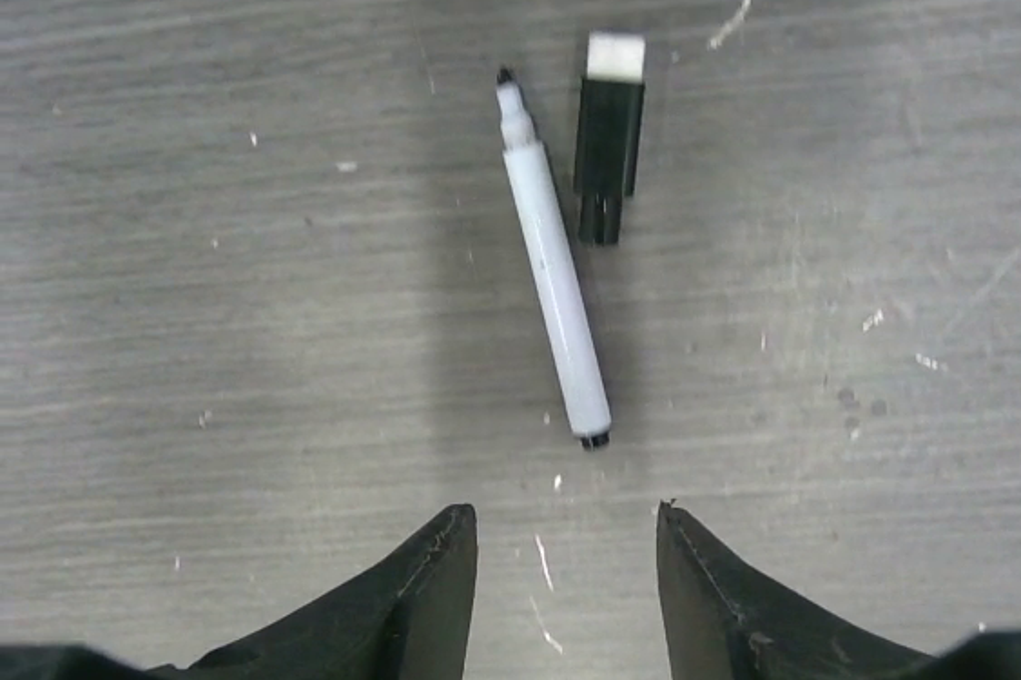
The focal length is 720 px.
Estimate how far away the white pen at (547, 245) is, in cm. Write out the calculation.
Actual span ≈ 8.7 cm
Endpoints: (504, 69), (597, 447)
Apparent span = √((597 - 504)² + (447 - 69)²) = 389 px
Depth = focal length · actual span / apparent span = 720 · 8.7 / 389 = 16.1 cm
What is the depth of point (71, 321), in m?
0.18
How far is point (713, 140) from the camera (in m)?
0.15
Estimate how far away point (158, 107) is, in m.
0.16
